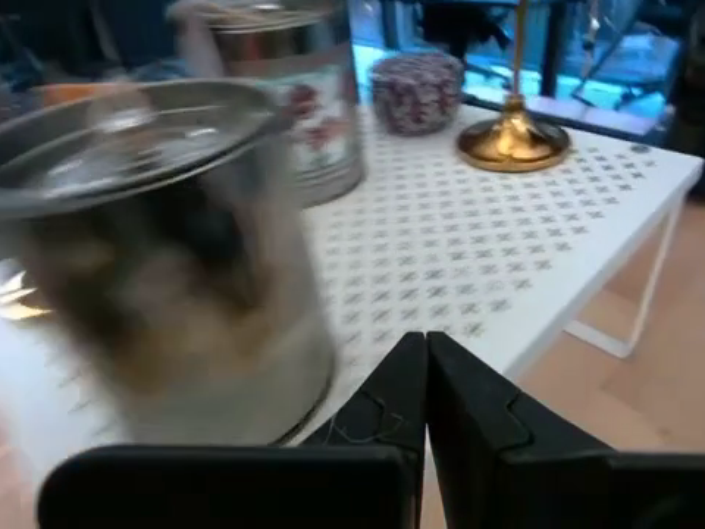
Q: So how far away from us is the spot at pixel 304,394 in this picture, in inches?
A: 5.9 inches
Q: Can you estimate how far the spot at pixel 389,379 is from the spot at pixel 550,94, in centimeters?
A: 240.7 centimeters
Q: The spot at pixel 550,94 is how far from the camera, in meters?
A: 2.156 meters
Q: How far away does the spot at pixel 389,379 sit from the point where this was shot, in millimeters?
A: 78 millimeters
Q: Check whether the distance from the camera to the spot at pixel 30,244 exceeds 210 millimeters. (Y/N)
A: N
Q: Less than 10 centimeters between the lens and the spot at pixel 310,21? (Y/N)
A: N
